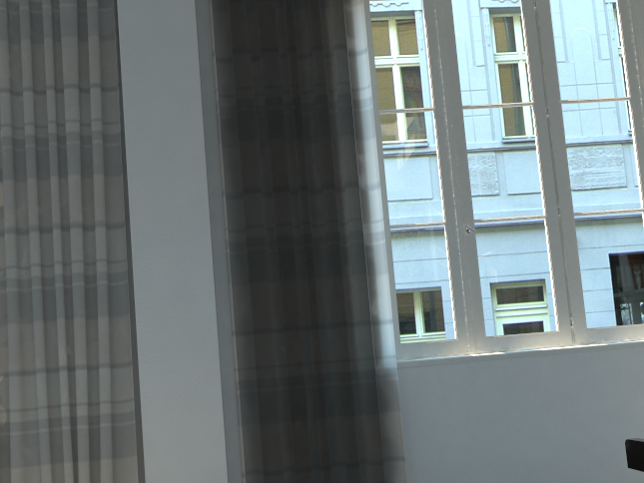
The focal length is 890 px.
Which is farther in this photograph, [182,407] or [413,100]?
[413,100]

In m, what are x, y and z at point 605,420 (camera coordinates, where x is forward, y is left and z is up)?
(4.38, -1.41, -0.89)

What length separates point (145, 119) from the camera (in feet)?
14.0

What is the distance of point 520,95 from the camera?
4.69 metres

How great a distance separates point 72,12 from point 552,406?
3.05 metres

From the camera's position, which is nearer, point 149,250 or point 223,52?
point 149,250

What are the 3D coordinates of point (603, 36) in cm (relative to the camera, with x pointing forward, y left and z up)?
(478, -151, 110)

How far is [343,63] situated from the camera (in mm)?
4381

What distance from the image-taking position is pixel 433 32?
4.69m

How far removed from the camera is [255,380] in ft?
13.9

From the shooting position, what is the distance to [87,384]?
13.4ft

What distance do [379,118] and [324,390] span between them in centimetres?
144

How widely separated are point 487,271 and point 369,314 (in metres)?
0.73

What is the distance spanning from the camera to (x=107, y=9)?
4.43m

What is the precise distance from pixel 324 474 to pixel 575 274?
1.66 meters

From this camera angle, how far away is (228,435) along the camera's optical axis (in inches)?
166

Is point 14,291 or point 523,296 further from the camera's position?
point 523,296

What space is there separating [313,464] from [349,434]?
24 centimetres

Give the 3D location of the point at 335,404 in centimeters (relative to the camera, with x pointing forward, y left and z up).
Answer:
(425, -7, -79)

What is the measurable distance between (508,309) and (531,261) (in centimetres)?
28

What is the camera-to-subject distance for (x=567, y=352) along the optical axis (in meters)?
4.40
